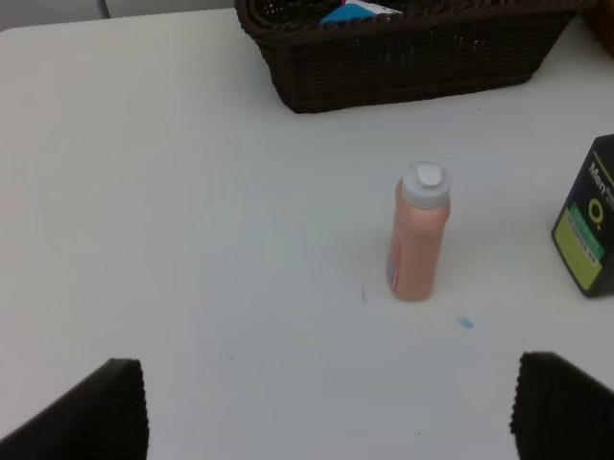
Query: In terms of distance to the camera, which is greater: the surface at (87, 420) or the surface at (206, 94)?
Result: The surface at (206, 94)
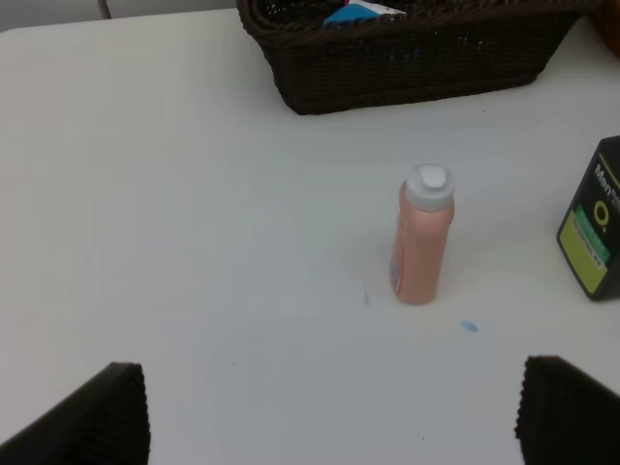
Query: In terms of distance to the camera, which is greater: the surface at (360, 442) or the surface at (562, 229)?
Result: The surface at (562, 229)
